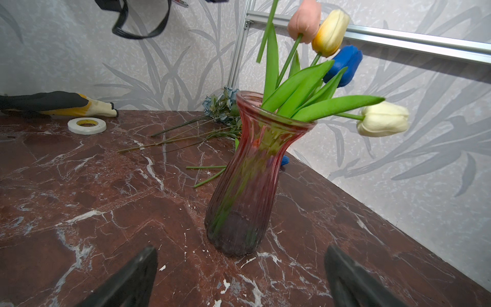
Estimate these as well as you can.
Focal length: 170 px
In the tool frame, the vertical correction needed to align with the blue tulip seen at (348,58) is 9.1 cm up.
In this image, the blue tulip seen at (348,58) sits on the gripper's right.
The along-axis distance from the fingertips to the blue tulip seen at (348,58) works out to 15.9 cm.
